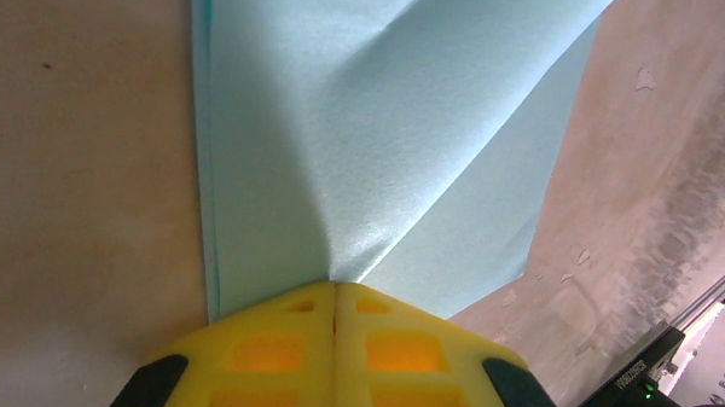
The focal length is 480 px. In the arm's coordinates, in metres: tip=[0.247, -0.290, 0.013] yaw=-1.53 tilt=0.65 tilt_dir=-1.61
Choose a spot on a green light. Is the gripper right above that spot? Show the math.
Green light: at (648, 395)
Where the gripper would land: (331, 303)
Offset right in the image ≈ 0.263 m
Offset up in the image ≈ -0.249 m
Image right, in the arm's axes = (cos(yaw), sin(yaw)) = (cos(-1.53), sin(-1.53)) = (0.041, -0.999)
Image up, in the arm's axes = (-sin(yaw), cos(yaw)) = (0.999, 0.041)
Move = offset right · image right + offset up · image up = 0.263 · (0.041, -0.999) + (-0.249) · (0.999, 0.041) = (-0.238, -0.273) m
New position = tip + move = (0.247, -0.290) + (-0.238, -0.273) = (0.009, -0.563) m
Length of the move = √((-0.238)² + (-0.273)²) = 0.362 m
Lined up (within 0.02 m)? 0.362 ≥ 0.02, so no
